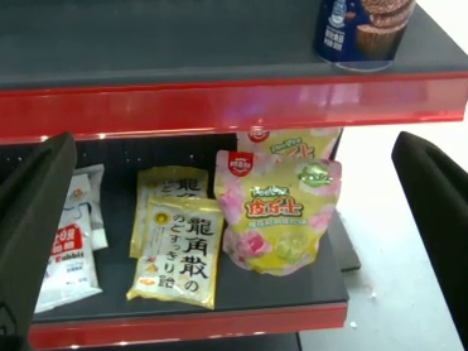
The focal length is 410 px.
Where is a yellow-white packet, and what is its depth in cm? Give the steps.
Pixel: (178, 263)
Opposite edges: (144, 245), (217, 254)
Span in pixels = √((217 - 144)² + (254 - 245)²) = 74 px
Actual span ≈ 12.3 cm
Depth = focal length × actual span / span in pixels = 410 × 12.3 / 74 = 68.1 cm
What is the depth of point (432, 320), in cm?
114.6
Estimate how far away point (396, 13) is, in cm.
29.6
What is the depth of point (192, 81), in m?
0.316
